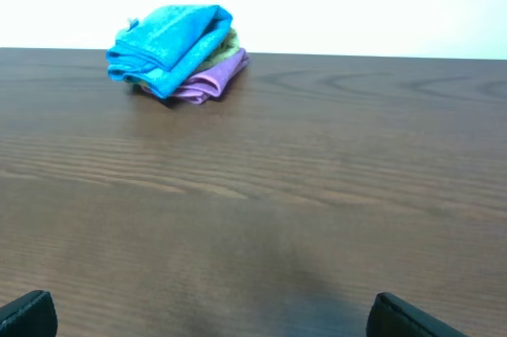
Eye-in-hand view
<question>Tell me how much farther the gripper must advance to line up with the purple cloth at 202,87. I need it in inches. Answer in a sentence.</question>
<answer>Ignoring sideways offset, the purple cloth at 202,87 is ahead of the fingertips along the gripper's pointing direction by 15.2 inches.</answer>
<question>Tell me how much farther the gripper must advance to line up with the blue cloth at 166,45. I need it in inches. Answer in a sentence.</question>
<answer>Ignoring sideways offset, the blue cloth at 166,45 is ahead of the fingertips along the gripper's pointing direction by 14.8 inches.</answer>
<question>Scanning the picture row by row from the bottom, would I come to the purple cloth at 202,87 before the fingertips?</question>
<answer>No.</answer>
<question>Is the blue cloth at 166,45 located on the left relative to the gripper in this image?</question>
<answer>yes</answer>
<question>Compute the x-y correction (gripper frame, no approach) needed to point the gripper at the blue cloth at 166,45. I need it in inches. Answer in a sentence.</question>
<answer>The alignment correction needed for the blue cloth at 166,45 in the end effector's frame is 2.1 inches to the left and 1.9 inches up.</answer>
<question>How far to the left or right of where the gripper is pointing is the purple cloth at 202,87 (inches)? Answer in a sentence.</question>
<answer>To line the gripper up with the purple cloth at 202,87, it needs to move 0.3 inches to the left.</answer>
